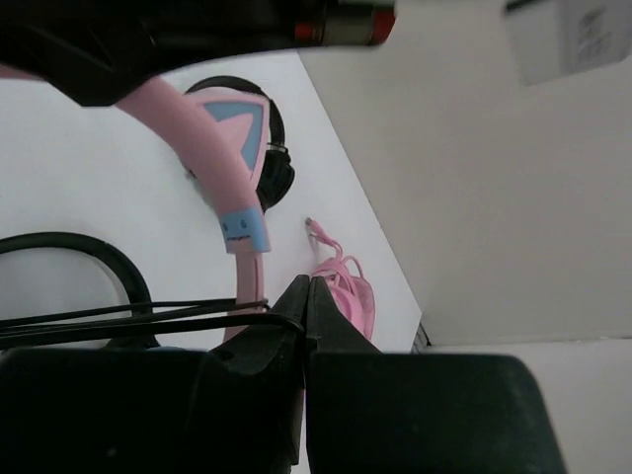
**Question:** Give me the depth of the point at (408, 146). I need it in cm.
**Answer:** About 66.9cm from the camera.

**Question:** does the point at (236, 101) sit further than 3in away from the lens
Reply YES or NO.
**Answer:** YES

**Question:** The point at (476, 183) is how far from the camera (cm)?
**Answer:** It's 65.3cm away.

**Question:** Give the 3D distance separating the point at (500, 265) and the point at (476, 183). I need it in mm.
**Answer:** It's about 173mm.

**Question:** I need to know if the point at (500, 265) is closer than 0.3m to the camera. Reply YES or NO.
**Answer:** NO

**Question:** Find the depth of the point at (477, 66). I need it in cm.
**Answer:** 55.6cm, roughly.

